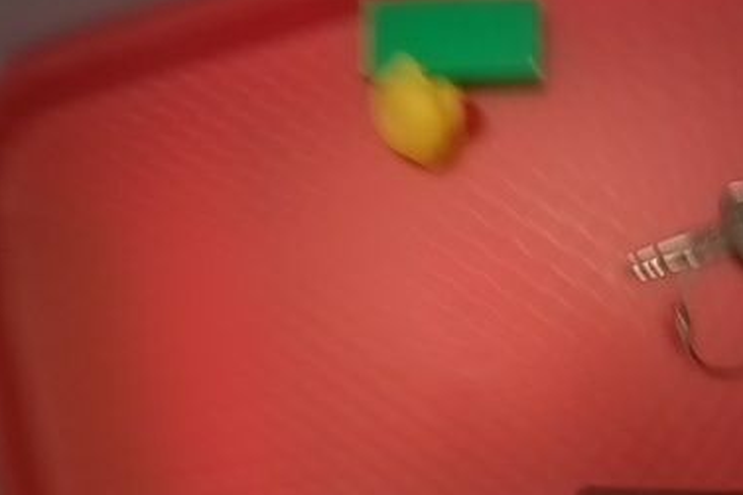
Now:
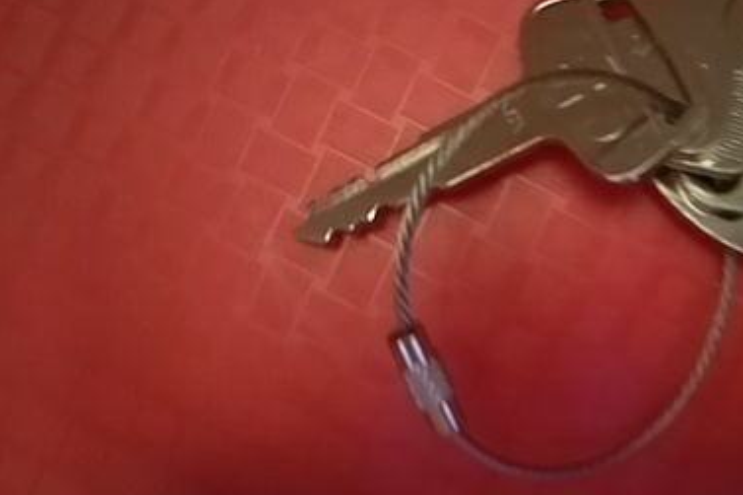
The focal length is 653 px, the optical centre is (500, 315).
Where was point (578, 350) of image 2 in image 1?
[727, 328]
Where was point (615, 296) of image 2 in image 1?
out of view
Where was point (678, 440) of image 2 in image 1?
out of view
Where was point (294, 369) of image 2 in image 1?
[610, 320]
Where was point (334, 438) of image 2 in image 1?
[622, 350]
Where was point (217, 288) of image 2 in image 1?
[584, 284]
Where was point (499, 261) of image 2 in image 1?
[699, 288]
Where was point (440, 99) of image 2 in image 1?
[684, 222]
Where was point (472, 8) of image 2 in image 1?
[701, 187]
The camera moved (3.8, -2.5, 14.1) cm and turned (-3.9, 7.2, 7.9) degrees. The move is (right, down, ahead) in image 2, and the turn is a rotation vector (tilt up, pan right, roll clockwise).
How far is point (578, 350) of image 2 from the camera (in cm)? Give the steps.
Match in image 1: (727, 328)
Lens distortion: small
Without the rotation = (727, 328) rotated by (3.9, -7.2, -7.9) degrees = (636, 259)
Shift in y = 259 - 350 = -91 px
Pixels from centre = 259 - 315 = -56 px
Depth = (focal length × move down - pixels from centre × move ahead) / shift = (653 × (-2.5) - (-56) × 14.1) / (-91) = (-1632.5 - (-789.6)) / (-91) = -842.9 / (-91) = 9.3 cm
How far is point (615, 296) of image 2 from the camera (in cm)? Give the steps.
Match in image 1: out of view, so can't triangulate
Depth ≈ 9.2 cm
